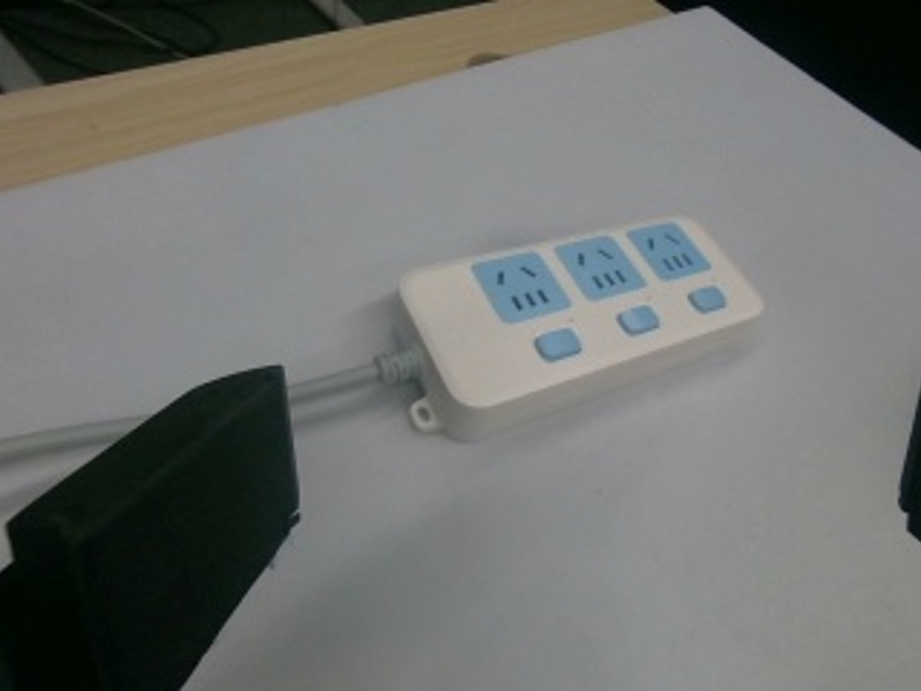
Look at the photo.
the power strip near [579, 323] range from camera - 26.4 cm
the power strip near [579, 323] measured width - 7.4 cm
